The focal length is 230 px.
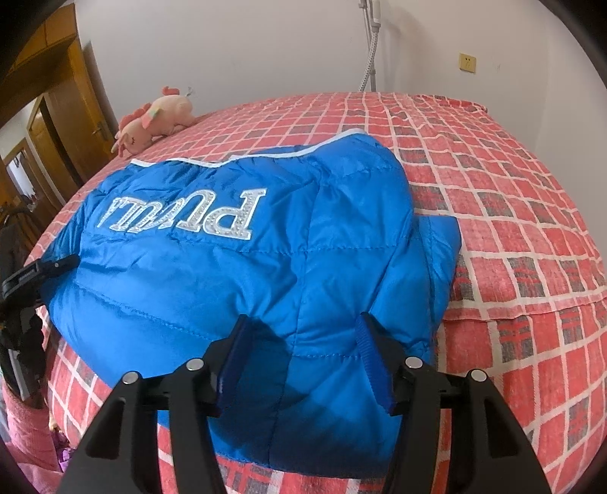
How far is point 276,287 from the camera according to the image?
0.428ft

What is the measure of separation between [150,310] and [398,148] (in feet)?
1.160

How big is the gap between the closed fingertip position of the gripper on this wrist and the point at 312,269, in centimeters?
3.1

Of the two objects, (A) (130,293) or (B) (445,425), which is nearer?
(B) (445,425)

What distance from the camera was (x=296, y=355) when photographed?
4.42 inches

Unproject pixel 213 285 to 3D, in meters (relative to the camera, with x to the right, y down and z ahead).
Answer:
(-0.054, 0.016, 0.134)

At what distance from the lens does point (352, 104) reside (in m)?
0.480

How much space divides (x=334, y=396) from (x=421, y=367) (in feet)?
0.153

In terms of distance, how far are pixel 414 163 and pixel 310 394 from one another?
11.50 inches

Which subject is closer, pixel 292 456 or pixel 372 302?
pixel 292 456

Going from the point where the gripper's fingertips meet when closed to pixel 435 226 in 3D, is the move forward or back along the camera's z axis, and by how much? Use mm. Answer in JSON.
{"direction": "forward", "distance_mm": 22}

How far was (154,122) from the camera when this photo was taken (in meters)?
0.548

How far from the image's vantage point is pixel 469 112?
43.8 centimetres

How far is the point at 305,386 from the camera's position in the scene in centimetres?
10.1

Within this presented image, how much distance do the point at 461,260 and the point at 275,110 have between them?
1.860 ft

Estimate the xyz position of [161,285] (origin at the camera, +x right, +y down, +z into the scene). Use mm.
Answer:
(-94, 18, 135)

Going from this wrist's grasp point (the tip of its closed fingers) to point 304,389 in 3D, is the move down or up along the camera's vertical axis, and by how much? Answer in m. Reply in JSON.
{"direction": "down", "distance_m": 0.026}

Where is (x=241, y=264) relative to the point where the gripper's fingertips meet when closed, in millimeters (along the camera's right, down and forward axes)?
(-39, -33, 11)

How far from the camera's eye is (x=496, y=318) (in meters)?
0.125

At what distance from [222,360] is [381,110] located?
1.793 feet

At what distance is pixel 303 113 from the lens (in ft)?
1.523

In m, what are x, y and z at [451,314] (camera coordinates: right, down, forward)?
(0.104, 0.039, 0.137)

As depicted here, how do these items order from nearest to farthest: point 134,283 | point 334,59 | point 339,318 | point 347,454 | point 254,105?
point 347,454
point 339,318
point 134,283
point 254,105
point 334,59

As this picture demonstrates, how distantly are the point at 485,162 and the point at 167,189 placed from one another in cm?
43.9

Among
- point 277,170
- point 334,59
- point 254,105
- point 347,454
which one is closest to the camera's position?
point 347,454

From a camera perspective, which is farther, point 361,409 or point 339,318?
point 339,318

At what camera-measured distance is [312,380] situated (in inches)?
4.04
